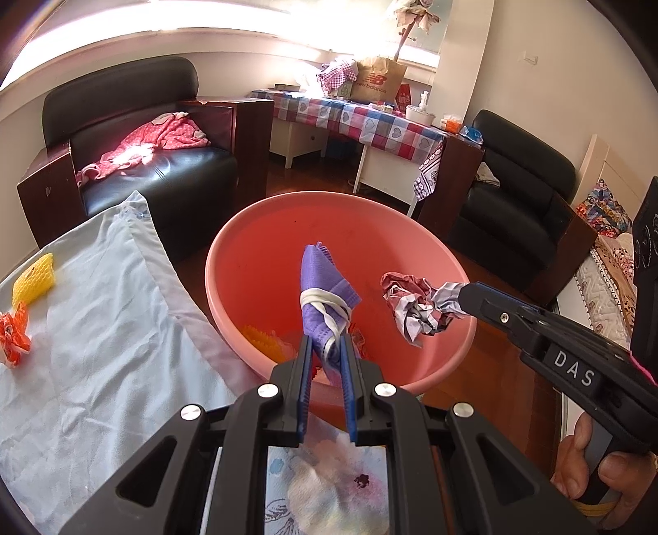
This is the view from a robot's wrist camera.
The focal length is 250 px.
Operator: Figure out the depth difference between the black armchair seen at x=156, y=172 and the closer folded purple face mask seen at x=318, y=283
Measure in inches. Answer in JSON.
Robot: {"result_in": 18.6}
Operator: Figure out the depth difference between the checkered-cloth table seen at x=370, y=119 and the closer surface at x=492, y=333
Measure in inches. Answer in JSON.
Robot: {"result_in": 10.1}
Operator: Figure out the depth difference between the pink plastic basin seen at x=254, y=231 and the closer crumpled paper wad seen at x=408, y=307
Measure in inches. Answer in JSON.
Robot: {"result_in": 2.7}
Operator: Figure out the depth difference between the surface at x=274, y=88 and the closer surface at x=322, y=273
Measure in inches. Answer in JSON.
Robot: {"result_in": 50.8}
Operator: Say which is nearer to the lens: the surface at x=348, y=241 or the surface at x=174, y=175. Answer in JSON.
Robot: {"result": "surface at x=348, y=241"}
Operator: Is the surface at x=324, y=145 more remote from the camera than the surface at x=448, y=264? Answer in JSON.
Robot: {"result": true}
